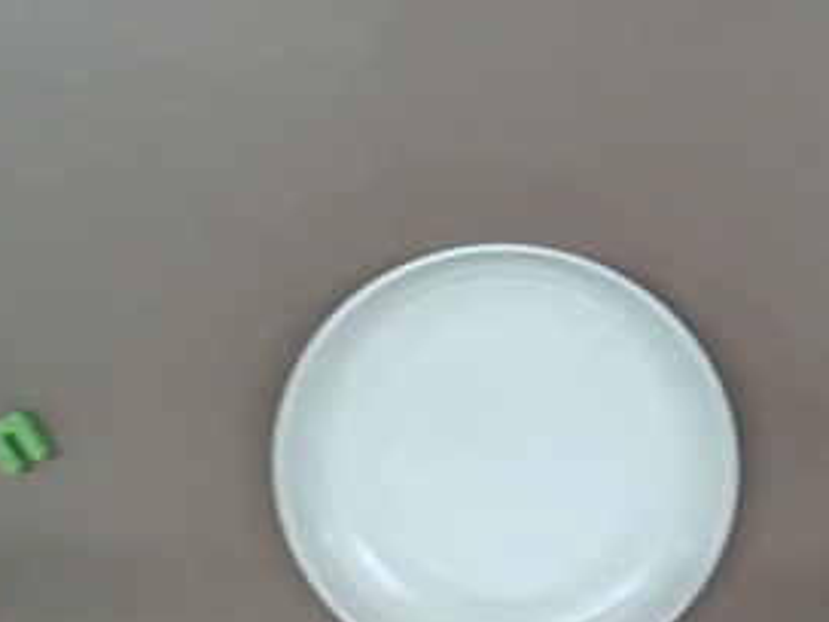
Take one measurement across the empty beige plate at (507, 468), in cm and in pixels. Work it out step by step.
Actual size ≈ 20.1 cm
Opposite edges: (272, 466), (739, 466)
Size in pixels = 739 − 272 = 467 px
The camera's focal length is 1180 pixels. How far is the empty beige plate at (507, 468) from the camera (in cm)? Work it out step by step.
Depth = focal length × actual size / size in pixels = 1180 × 20.1 / 467 = 50.8 cm
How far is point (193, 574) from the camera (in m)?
0.552
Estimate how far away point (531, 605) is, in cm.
54.6
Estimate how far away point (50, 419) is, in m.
0.532
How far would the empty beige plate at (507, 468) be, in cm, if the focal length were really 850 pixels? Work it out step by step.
Depth = focal length × actual size / size in pixels = 850 × 20.1 / 467 = 36.6 cm
